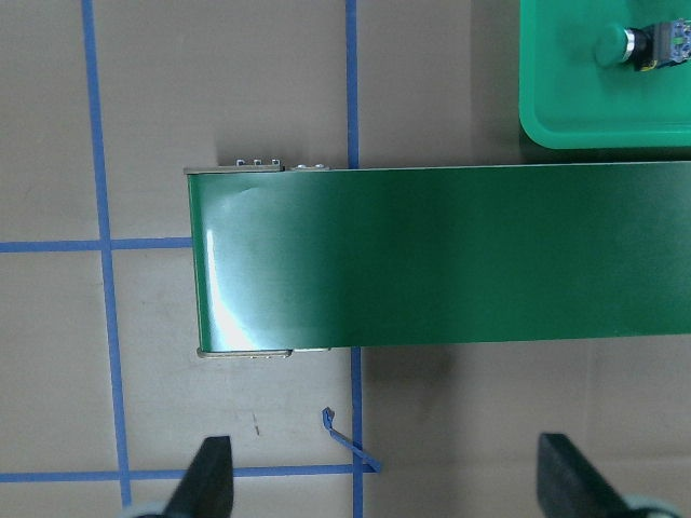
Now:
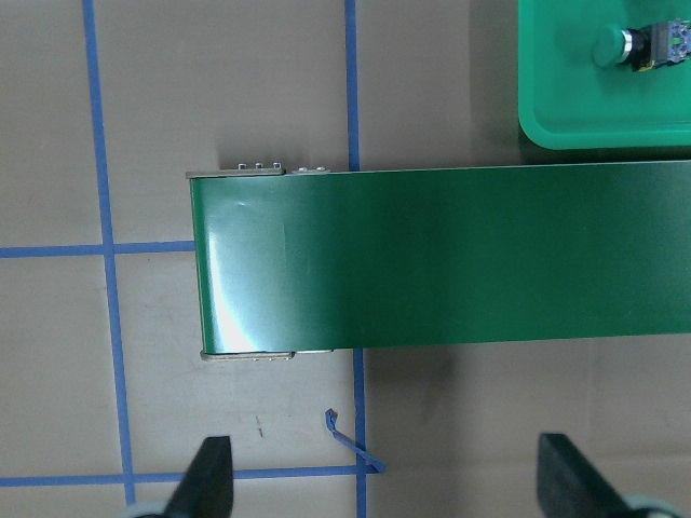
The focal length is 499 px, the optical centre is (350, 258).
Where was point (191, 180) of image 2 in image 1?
[189, 176]
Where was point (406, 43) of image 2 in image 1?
[407, 40]
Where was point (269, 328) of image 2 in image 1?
[267, 326]
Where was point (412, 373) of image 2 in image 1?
[410, 373]
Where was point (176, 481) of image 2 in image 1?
[173, 479]
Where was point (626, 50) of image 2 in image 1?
[629, 49]
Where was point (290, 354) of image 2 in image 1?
[288, 352]
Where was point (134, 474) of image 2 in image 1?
[130, 471]
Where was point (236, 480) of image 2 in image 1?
[235, 479]
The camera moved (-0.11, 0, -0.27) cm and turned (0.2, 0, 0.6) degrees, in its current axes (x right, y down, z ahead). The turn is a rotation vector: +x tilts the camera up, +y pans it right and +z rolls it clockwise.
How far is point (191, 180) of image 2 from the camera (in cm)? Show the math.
Same point in image 1: (189, 176)
Lens distortion: small
Corrected for the turn = (189, 176) rotated by (-0.2, 0, -0.6) degrees = (188, 179)
Shift in x = 188 - 191 = -3 px, too small to triangulate
Depth ≈ 41.0 cm
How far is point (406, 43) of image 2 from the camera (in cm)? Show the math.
Same point in image 1: (407, 40)
Lens distortion: small
Corrected for the turn = (407, 40) rotated by (-0.2, 0, -0.6) degrees = (405, 41)
Shift in y = 41 - 43 = -2 px, too small to triangulate
Depth ≈ 46.8 cm
